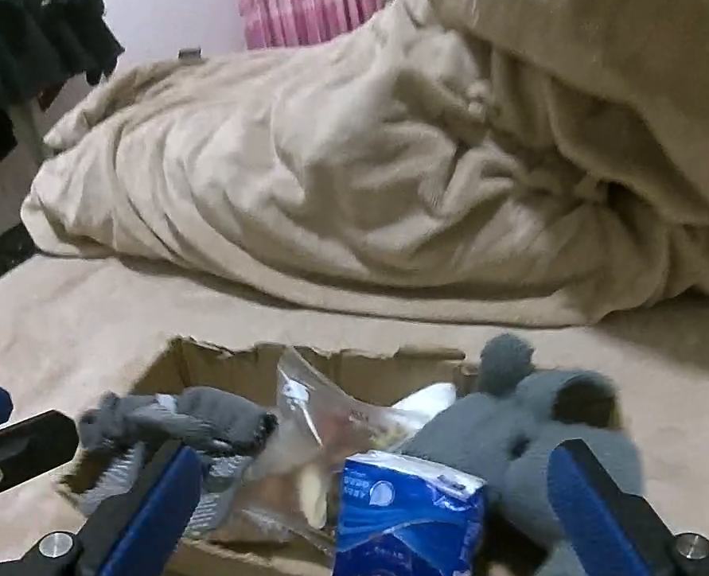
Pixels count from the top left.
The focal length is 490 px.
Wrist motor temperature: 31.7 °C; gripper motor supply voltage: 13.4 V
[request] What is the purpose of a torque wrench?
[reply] A torque wrench is used to tighten a fastener to a specified torque.
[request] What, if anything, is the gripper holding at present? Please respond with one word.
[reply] Nothing
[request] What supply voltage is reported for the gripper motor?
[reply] 13.4 V
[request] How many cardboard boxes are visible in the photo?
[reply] One box
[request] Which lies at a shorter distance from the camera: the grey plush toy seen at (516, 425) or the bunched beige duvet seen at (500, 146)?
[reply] The grey plush toy.
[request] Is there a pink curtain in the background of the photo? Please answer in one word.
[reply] Yes
